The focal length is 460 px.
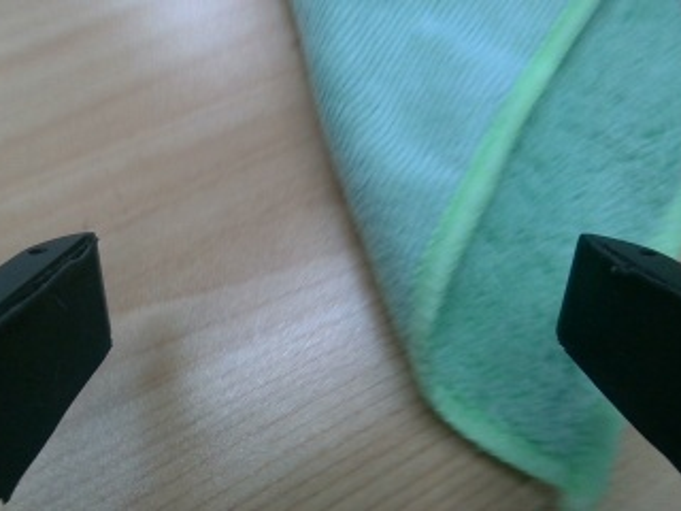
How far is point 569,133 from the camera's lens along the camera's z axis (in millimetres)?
123

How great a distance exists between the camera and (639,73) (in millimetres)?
137

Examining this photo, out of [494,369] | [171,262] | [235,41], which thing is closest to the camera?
[494,369]

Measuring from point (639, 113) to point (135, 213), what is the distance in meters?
0.137

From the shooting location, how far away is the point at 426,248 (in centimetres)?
10.0

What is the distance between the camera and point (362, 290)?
11.5 cm

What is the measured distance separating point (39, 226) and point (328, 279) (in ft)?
0.259

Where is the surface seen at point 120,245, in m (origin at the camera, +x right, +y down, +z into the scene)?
(-0.058, -0.003, 0.116)

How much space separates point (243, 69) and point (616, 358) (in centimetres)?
12.4

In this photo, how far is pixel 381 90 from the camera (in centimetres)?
12.1

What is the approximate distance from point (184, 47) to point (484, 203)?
0.353 feet

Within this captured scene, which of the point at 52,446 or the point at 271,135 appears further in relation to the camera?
the point at 271,135

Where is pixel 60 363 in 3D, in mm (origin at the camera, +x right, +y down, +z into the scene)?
(-44, 17, 69)

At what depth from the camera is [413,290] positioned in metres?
0.096

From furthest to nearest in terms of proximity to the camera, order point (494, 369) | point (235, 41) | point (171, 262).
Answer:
point (235, 41) → point (171, 262) → point (494, 369)

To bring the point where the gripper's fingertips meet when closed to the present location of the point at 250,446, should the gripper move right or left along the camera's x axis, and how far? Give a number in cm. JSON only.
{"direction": "left", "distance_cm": 2.1}

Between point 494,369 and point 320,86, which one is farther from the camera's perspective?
point 320,86

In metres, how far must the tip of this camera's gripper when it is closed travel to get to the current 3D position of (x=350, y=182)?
0.022

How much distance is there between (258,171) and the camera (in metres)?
0.128

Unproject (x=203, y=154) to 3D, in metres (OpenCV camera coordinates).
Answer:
(-0.039, -0.029, 0.129)

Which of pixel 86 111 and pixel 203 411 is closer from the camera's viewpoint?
pixel 203 411

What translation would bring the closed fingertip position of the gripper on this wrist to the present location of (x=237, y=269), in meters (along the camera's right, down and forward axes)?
(-0.027, 0.001, 0.003)

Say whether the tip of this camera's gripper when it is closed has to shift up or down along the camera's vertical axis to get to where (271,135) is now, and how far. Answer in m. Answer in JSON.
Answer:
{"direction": "up", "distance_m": 0.037}

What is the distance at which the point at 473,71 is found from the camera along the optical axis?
0.131 m

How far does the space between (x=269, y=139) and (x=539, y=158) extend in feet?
0.235

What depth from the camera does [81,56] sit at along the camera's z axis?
0.469 ft

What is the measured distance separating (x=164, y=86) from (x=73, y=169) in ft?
0.124
